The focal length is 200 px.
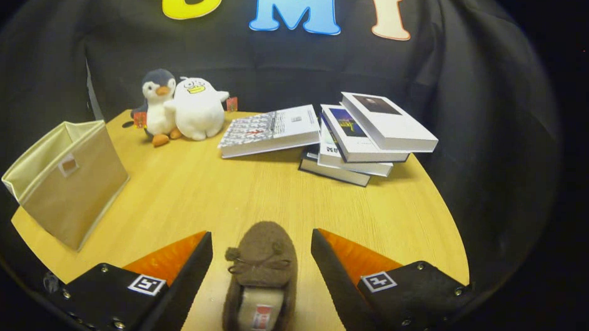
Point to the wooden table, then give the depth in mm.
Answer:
(243, 197), 379 mm

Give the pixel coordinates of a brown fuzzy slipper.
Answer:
(261, 281)

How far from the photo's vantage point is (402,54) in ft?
2.088

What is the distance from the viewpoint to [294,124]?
0.459 meters

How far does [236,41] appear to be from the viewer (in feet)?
2.015

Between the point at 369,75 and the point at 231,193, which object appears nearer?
the point at 231,193

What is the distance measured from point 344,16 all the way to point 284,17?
22.9 cm

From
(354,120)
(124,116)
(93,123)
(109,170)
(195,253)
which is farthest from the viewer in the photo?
(124,116)

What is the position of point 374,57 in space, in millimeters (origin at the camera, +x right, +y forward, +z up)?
(337, 663, 474)

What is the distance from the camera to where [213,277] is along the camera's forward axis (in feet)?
0.812

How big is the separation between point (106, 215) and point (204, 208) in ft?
0.772

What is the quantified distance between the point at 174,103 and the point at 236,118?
21.4cm

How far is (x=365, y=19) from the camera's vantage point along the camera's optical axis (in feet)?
1.815

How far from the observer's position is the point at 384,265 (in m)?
0.095

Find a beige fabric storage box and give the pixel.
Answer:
[69,181]

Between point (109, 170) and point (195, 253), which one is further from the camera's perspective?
point (109, 170)

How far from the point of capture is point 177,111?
0.464m

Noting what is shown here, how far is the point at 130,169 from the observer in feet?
1.330

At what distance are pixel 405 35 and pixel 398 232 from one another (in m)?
0.817

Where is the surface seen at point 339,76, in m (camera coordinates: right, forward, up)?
(0.191, 0.723, 0.393)

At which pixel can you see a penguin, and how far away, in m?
(161, 106), 0.447 m
